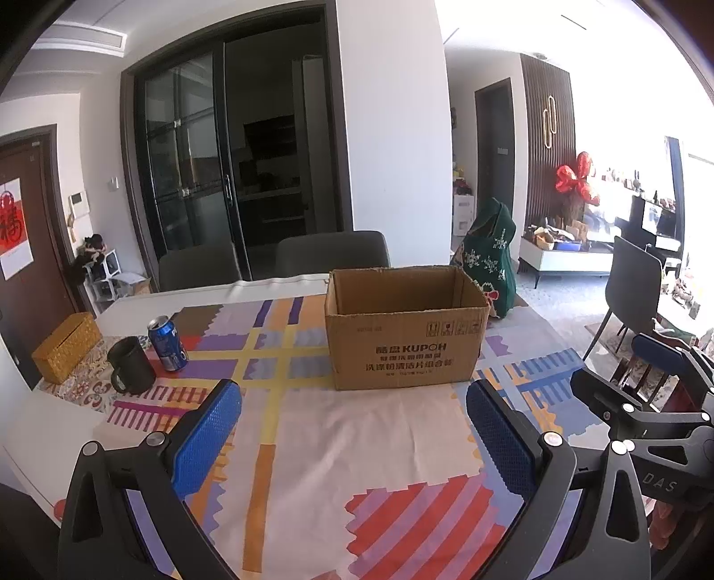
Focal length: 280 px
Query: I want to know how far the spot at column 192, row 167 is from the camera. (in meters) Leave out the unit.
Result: 1.423
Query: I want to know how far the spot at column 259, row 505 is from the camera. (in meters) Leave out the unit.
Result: 0.259
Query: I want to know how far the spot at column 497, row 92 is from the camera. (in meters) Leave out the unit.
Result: 2.175
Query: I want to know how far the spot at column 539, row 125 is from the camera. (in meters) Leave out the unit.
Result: 1.710
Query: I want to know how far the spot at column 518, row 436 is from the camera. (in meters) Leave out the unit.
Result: 0.068
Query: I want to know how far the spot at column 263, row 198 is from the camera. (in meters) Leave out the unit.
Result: 3.256
